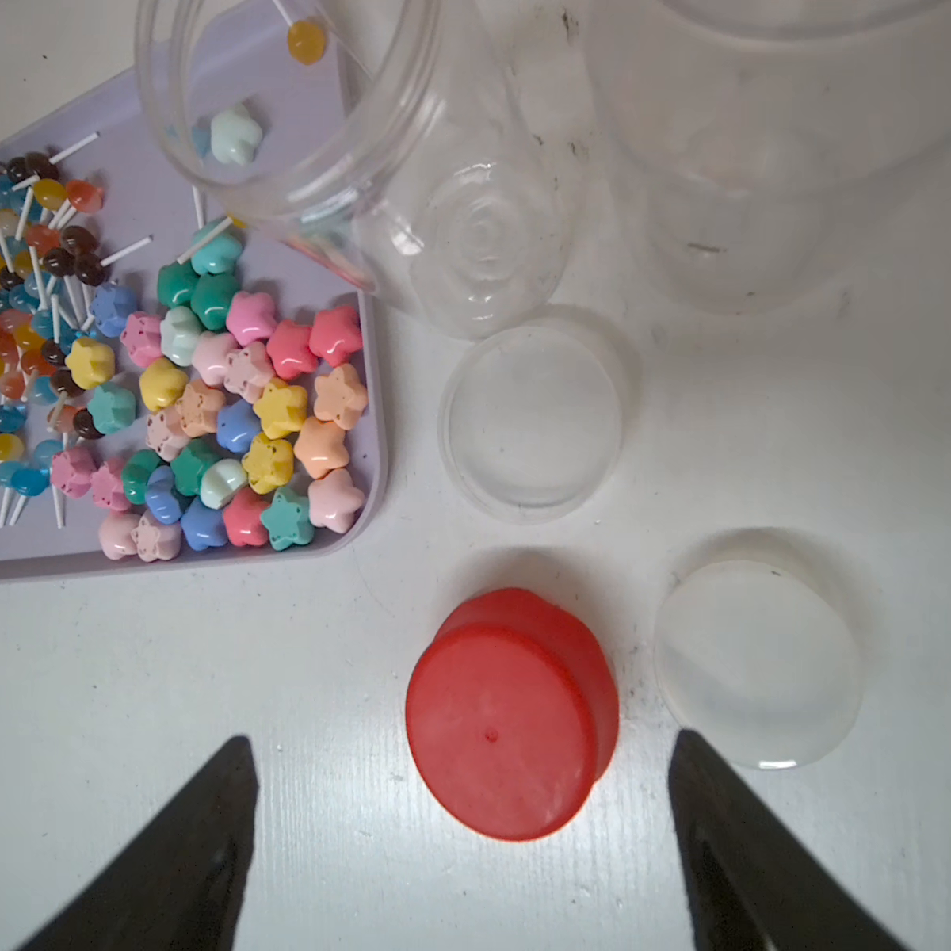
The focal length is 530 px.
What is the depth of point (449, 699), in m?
0.174
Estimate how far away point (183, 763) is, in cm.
25.6
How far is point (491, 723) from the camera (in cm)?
16.9
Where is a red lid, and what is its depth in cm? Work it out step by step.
Position in the image: (513, 744)
Edge pixels: (419, 661), (602, 770)
Apparent size = √((602 - 419)² + (770 - 661)²) = 213 px
True size ≈ 6.3 cm
Depth = focal length × true size / apparent size = 530 × 6.3 / 213 = 15.7 cm
